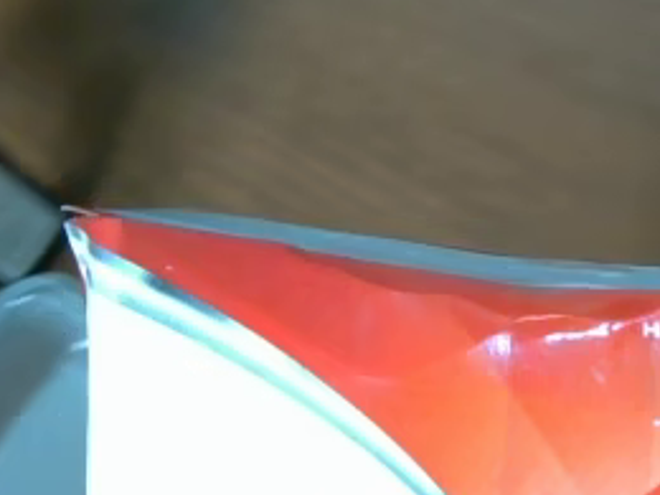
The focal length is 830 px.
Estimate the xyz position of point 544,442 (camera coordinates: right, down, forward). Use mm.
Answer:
(18, 16, 66)

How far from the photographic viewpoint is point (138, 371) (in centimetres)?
7.1

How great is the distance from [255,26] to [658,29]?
0.651 ft

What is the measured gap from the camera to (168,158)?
0.405 m

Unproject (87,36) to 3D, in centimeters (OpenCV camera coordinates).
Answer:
(-12.9, -11.4, 46.4)

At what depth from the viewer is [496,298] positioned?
2.70 inches

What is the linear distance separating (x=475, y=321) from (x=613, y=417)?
0.045 ft

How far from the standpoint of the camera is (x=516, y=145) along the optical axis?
1.140 ft

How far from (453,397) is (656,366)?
17mm

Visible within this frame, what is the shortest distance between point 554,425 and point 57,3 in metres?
0.476

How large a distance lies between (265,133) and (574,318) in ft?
1.104

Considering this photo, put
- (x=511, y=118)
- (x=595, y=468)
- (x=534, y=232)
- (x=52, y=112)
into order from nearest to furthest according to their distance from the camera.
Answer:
(x=595, y=468), (x=534, y=232), (x=511, y=118), (x=52, y=112)

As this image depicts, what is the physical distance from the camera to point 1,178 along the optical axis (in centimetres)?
35.5

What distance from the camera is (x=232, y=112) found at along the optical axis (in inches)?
15.98

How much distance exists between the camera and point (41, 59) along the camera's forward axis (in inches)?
18.36

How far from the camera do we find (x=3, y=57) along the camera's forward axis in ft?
1.564

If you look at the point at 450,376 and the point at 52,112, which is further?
the point at 52,112

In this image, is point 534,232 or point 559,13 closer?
point 534,232

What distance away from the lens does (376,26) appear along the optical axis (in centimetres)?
40.3

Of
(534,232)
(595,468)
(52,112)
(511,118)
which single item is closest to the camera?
(595,468)

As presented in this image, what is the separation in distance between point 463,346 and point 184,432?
0.024m

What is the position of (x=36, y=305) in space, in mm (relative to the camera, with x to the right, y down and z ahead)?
(-91, 19, 271)

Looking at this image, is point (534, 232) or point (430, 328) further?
point (534, 232)
